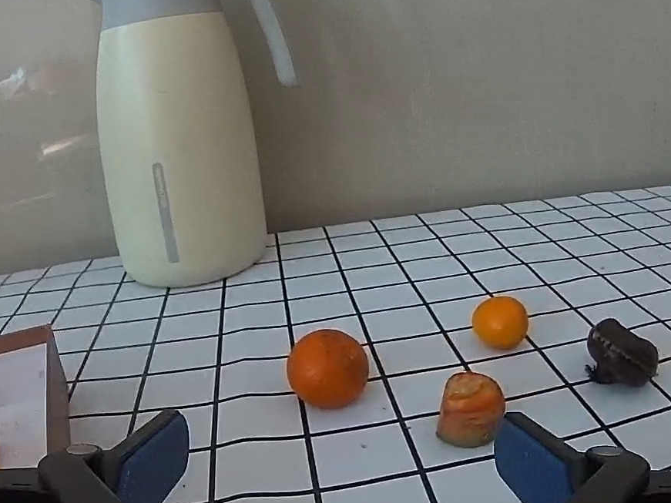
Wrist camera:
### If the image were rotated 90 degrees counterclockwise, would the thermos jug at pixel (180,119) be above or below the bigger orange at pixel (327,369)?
below

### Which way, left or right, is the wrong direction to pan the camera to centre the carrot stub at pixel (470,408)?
left

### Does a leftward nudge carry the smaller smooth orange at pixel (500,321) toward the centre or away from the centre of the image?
toward the centre

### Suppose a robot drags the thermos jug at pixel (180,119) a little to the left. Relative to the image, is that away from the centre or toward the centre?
away from the centre

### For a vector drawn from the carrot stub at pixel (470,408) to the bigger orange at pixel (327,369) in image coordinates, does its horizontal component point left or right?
left

